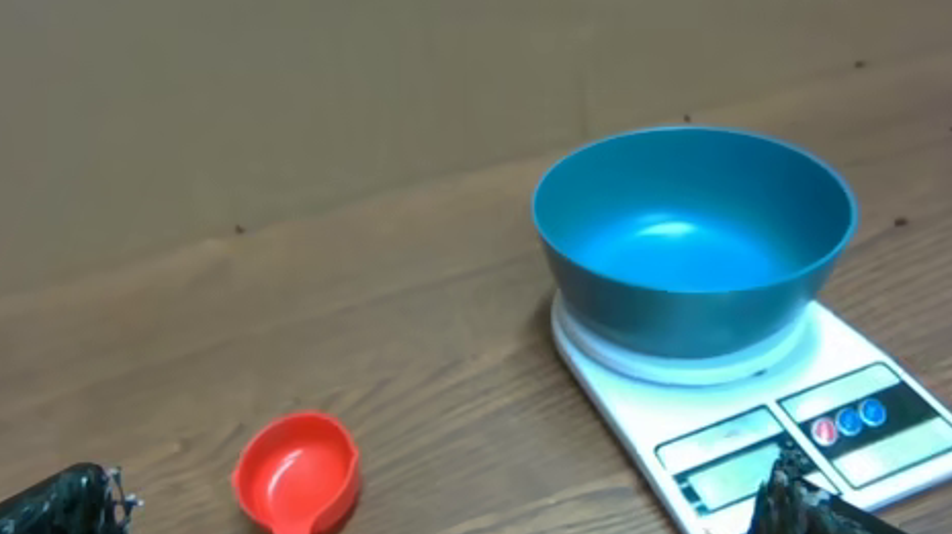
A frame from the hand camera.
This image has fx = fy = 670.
Sweeping your eyes across from the left edge, would the blue bowl at column 697, row 217 be seen after or before the midpoint?
after
To tow the blue bowl at column 697, row 217 closer to the centre of the photo, which side of it should the rope be tied to, right or left?
left
Suppose the left side of the image were blacked out. Would the white scale at column 811, row 391 be hidden?
no
